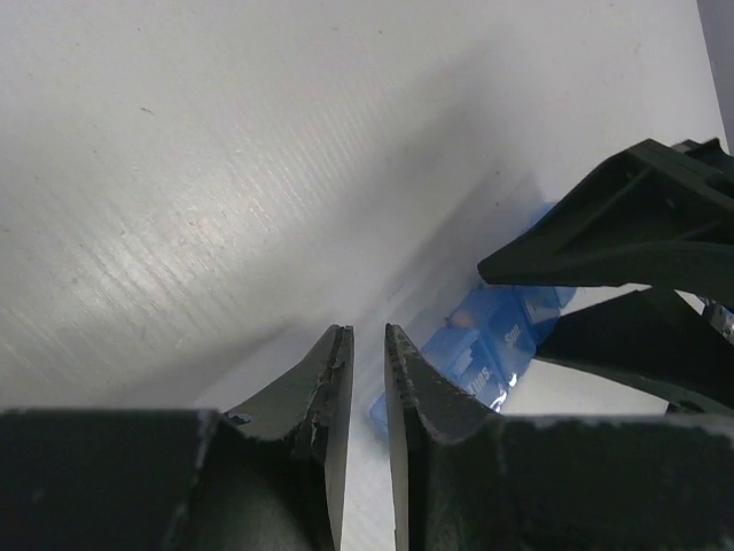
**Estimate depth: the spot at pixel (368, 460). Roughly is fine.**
It's 18 centimetres away.

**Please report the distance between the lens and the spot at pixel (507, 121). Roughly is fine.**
Maybe 24 centimetres.

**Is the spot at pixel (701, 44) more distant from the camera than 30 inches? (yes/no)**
No.

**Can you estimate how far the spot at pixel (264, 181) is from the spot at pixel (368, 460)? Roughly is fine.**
~11 centimetres

